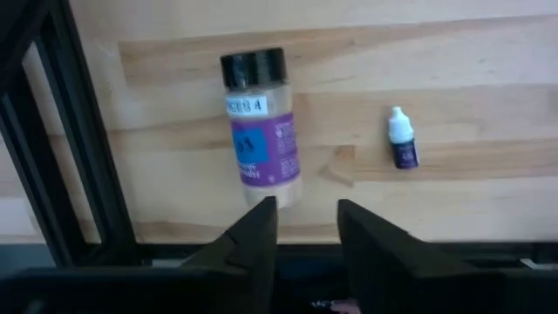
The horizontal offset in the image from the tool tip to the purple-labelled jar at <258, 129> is 2.6 cm to the left.
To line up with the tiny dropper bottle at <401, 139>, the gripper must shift right.
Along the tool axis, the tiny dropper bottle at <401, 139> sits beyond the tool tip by 10.9 cm.
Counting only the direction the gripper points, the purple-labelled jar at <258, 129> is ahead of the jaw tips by 8.5 cm.
